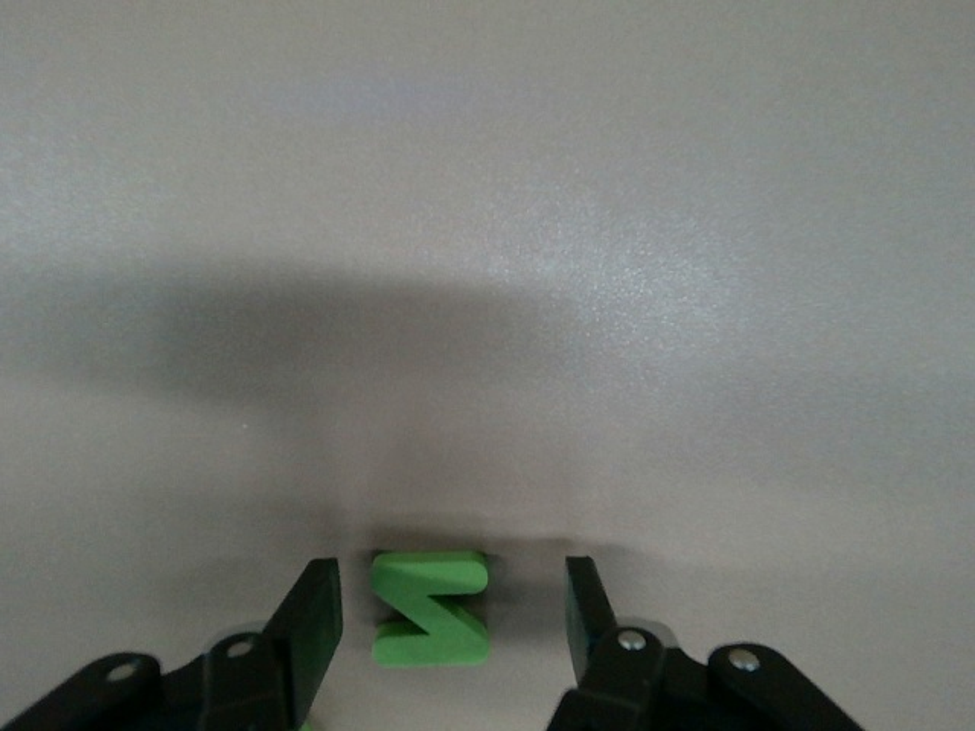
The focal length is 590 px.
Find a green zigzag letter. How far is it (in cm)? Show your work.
Pixel: (442, 635)
Edge pixels: (429, 554), (432, 665)
Size in pixels = sqrt((432 - 429)**2 + (665 - 554)**2) = 111 px
Real size ~ 3.0 cm
Distance from the camera = focal length * real size / size in pixels = 590 * 3.0 / 111 = 15.9 cm
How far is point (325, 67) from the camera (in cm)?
14.8
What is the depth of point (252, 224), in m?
0.152
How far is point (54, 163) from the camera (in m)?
0.149
